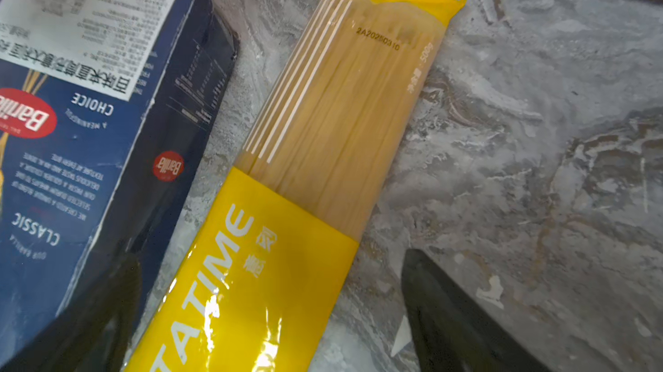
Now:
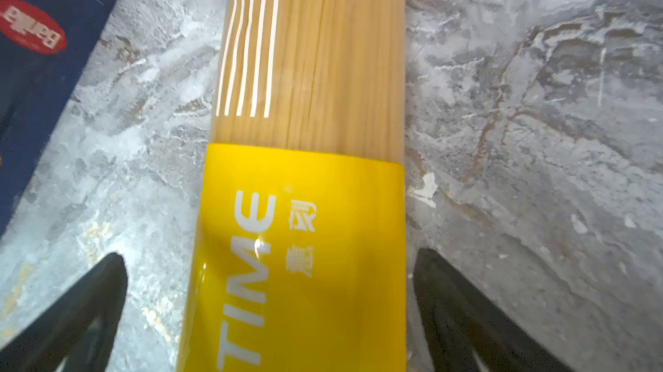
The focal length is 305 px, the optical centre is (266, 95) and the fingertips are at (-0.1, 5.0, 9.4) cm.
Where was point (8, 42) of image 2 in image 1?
[156, 181]
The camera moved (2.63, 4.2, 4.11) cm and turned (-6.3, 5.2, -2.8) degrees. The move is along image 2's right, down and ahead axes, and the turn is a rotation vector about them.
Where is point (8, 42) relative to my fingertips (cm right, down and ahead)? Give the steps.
Match in image 1: (156, 181)
Lens distortion: small
Without the rotation = (156, 181) rotated by (6.3, -5.2, 2.8) degrees = (123, 142)
Parallax in x = 123 - 8 = 115 px
Pixels from centre = 123 - 266 = -143 px
Depth = (focal length · move right - pixels from centre · move ahead) / parallax = (305 · 2.63 - (-143) · 4.11) / 115 = (802.15 - (-587.73)) / 115 = 1389.88 / 115 = 12.1 cm
Right of the camera = (x - centre x) · depth / focal length = (8 - 266) · 12.1 / 305 = -10.2 cm
Down from the camera = (y - centre y) · depth / focal length = (42 - 95) · 12.1 / 305 = -2.1 cm
Offset = (right, down, depth) - fingertips = (-10.2, -2.1, 12.1) - (-0.1, 5.0, 9.4) = (-10.1, -7.1, 2.7) cm
Between the fingers? no
